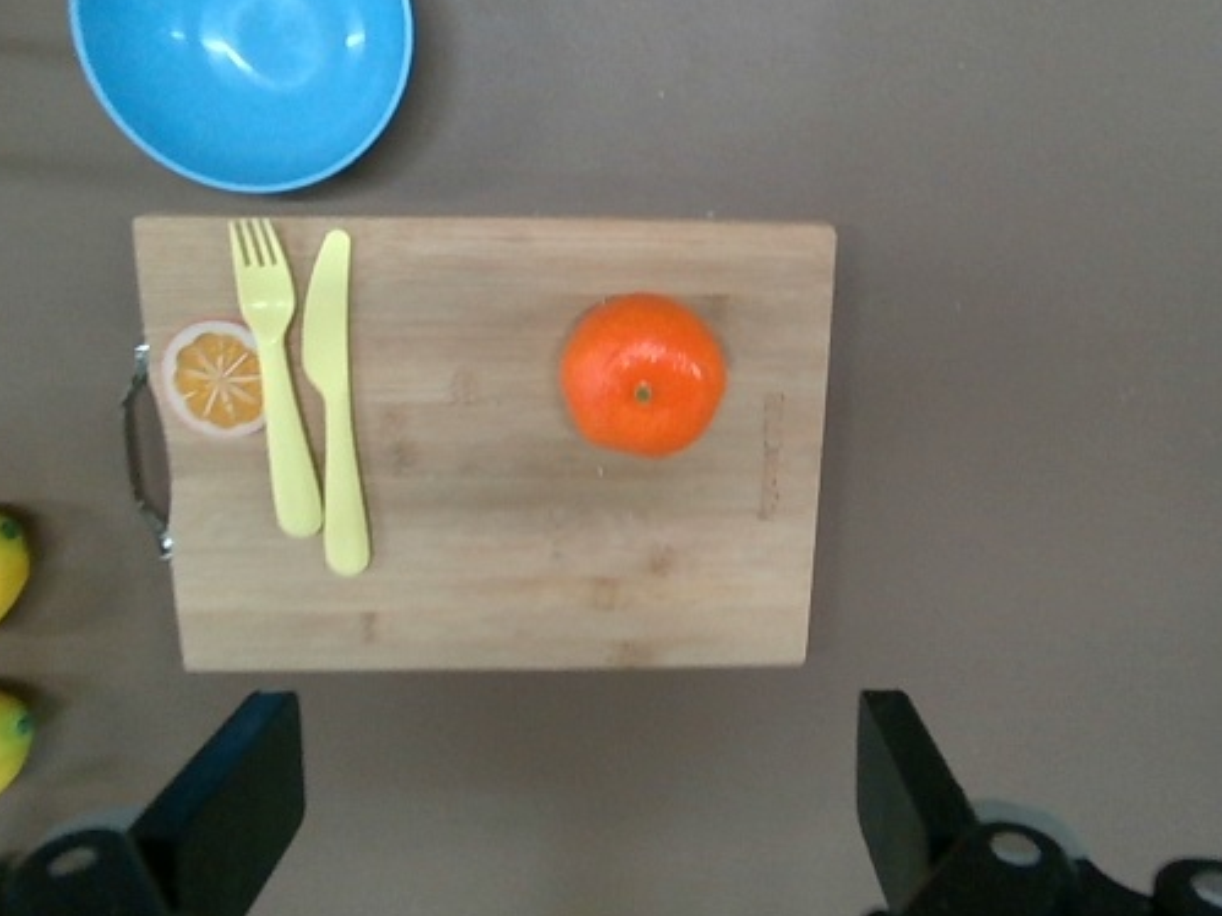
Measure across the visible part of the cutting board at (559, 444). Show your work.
Physical size ~ 32.5 cm
Edges: (167, 444), (821, 444)
Size in pixels = 821 - 167 = 654 px
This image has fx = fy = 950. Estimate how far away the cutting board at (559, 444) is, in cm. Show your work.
Depth = focal length * physical size / size in pixels = 950 * 32.5 / 654 = 47.2 cm
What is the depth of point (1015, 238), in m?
0.48
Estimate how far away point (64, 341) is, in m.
0.46
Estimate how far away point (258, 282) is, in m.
0.44
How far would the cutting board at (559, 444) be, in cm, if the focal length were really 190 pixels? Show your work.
Depth = focal length * physical size / size in pixels = 190 * 32.5 / 654 = 9.4 cm
